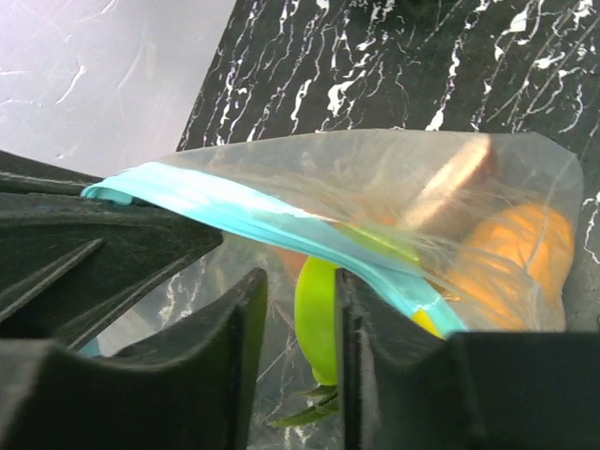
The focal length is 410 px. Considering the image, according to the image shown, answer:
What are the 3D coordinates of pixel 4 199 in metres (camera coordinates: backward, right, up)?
(-0.117, -0.083, 0.007)

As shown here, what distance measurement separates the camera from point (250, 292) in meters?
0.118

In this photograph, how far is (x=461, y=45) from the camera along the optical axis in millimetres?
372

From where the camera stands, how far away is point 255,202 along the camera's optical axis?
0.132 metres

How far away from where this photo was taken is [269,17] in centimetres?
55.2

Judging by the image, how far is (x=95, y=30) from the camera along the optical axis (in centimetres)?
53.0

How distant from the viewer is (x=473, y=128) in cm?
34.2

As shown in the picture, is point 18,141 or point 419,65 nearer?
point 419,65

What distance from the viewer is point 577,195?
0.288 m

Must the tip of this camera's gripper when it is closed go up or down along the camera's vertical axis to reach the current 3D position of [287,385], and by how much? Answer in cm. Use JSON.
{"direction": "down", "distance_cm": 14.1}

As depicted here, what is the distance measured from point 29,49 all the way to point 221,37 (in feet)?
0.805

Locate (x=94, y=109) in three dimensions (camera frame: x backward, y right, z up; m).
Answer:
(-0.560, -0.276, 0.156)

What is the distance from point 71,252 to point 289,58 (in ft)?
1.461

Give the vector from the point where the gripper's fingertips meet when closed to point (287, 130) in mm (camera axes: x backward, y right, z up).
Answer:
(-338, -15, 131)

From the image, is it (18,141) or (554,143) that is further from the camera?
(18,141)

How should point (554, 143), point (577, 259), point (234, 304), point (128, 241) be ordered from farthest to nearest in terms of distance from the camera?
point (554, 143) > point (577, 259) > point (128, 241) > point (234, 304)

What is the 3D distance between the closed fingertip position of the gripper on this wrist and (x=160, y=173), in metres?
0.059

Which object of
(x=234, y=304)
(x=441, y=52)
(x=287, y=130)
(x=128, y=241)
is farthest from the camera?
(x=287, y=130)

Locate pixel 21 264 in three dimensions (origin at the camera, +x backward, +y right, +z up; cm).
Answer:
(-12.4, -8.3, -1.2)

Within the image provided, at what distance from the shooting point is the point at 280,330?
419 mm

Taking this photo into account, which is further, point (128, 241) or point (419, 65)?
point (419, 65)

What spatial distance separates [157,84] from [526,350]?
650mm

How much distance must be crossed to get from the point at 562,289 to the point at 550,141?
0.116 m

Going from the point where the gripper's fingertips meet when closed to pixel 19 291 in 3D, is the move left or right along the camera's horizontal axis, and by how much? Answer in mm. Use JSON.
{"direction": "left", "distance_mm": 85}

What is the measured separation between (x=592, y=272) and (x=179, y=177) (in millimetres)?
287

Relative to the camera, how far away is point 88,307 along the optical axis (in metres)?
0.138
